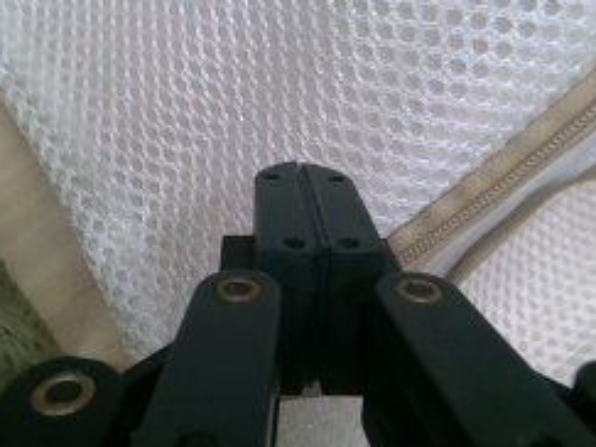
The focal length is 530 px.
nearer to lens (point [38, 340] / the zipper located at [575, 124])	Point [38, 340]
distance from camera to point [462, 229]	6 inches
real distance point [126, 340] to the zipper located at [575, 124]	5 inches
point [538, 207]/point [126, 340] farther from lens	Point [538, 207]
